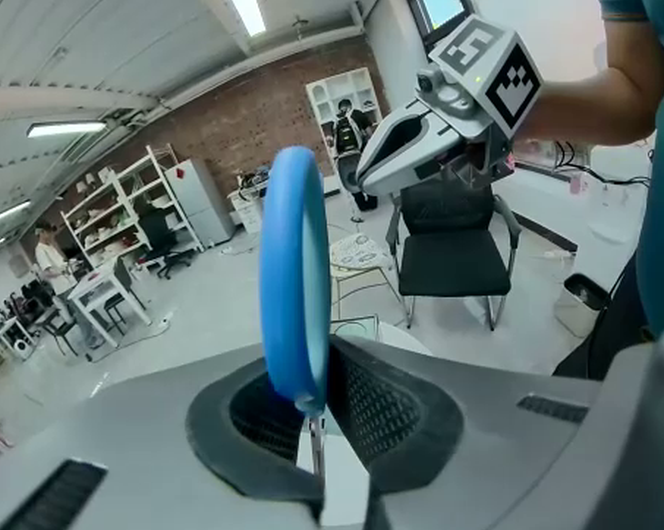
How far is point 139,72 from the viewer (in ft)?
5.61

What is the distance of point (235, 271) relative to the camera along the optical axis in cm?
283.6

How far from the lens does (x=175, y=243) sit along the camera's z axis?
348.2 centimetres

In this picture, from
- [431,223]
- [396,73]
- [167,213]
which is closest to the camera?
[431,223]

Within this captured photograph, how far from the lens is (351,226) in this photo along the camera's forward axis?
2.99 meters

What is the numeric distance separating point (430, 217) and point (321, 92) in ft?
10.39

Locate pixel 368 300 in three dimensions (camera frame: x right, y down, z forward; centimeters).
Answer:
(29.4, 29.1, 179.4)

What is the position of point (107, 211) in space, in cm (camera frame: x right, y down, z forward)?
(-455.6, -89.6, 313.8)

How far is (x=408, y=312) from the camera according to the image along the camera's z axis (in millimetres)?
1479

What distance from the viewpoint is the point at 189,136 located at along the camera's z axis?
3241 mm

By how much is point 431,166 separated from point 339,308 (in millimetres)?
1695

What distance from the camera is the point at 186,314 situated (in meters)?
2.32

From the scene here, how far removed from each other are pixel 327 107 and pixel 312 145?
75.9cm

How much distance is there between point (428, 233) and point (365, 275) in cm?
78.1

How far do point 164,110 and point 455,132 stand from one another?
15.697ft

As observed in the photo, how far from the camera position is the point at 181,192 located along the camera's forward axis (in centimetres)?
321.2

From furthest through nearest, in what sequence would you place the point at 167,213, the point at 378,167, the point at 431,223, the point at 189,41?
the point at 167,213 → the point at 189,41 → the point at 431,223 → the point at 378,167

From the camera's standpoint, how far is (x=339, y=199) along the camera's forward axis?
12.940ft

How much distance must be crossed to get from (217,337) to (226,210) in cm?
302.7

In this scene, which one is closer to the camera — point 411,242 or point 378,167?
point 378,167

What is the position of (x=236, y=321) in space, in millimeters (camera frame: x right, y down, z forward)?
(-899, 564, 2019)

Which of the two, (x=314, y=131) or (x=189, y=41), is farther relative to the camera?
(x=314, y=131)
